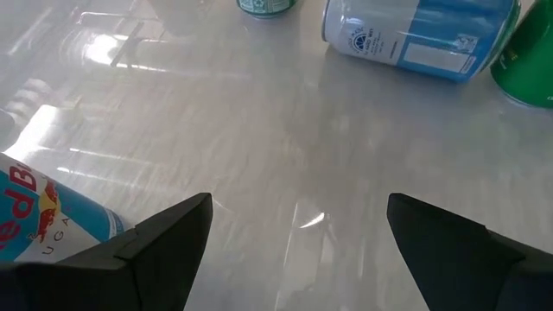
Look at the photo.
> How far must the end effector travel sideways and vertically to aim directly at the can at (x=438, y=38)? No need to be exact. Tell me briefly.
I'd say 4 inches to the right and 3 inches up.
> Along the gripper's pointing direction, would the can at (x=438, y=38) lie beyond a 2.1 inches advance? Write 1 for yes and 0 for no.
1
